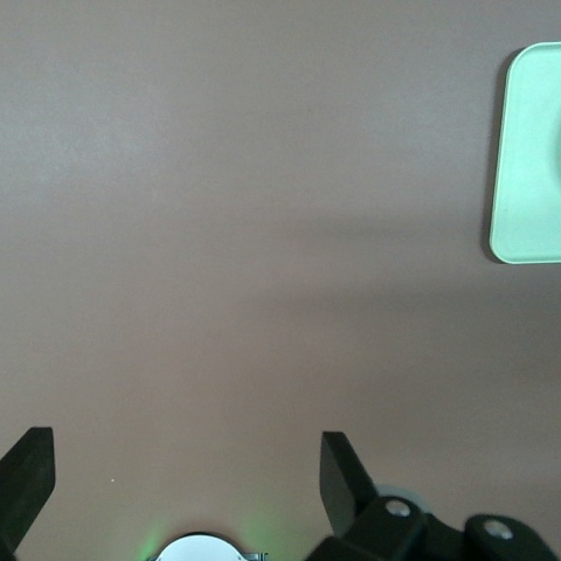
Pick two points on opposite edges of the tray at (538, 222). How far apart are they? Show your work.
Real span: about 27.0 cm
Edge pixels: (538, 43), (538, 262)
Span in the image = 262 - 43 = 219 px
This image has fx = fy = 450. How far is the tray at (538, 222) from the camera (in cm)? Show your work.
Distance = focal length * real span / span in the image = 450 * 27.0 / 219 = 55.5 cm
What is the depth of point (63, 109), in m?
0.564
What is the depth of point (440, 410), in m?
0.657
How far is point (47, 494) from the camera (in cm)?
14.7
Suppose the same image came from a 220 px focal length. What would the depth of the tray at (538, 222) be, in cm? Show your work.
Distance = focal length * real span / span in the image = 220 * 27.0 / 219 = 27.1 cm
